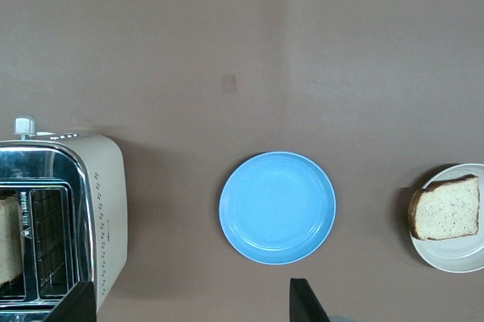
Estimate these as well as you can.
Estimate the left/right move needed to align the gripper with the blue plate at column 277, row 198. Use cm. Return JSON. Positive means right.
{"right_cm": 11.7}
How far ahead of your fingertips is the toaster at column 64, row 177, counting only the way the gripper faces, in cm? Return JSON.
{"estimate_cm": 21.6}
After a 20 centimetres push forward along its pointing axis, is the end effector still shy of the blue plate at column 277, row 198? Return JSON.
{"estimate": true}
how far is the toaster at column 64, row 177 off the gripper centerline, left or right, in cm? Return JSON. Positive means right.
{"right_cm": -16.4}
